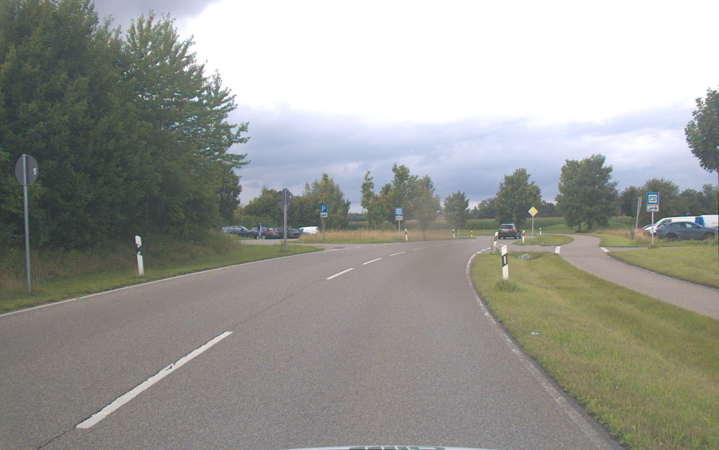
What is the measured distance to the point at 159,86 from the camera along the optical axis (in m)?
24.0

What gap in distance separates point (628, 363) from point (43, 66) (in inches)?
683

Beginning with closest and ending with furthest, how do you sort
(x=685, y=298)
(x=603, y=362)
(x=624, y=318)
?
(x=603, y=362)
(x=624, y=318)
(x=685, y=298)

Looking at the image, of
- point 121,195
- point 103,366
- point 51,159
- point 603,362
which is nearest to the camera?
point 103,366

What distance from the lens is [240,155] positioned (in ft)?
84.2

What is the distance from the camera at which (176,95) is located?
24.2 meters

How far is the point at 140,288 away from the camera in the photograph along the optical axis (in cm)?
1314

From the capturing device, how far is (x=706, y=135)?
27.7 meters

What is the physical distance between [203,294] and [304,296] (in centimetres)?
207

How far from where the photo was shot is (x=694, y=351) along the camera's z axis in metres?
7.68

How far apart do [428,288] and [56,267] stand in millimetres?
9628

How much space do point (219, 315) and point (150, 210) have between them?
688 inches

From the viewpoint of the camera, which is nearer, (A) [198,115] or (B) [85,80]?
(B) [85,80]

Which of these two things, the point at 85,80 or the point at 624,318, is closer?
the point at 624,318

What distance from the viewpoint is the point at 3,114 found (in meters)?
16.3

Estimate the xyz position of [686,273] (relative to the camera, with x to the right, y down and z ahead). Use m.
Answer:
(9.92, 1.54, 18.65)

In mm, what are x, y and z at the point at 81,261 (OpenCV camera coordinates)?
(-8475, 1126, 18036)

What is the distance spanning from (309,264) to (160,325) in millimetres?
12308

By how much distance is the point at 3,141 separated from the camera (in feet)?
54.2

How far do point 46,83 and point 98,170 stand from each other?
9.13 feet

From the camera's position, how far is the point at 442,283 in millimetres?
15716

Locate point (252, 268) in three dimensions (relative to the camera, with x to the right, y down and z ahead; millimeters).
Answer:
(-3540, 1416, 18945)

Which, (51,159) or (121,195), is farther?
(121,195)
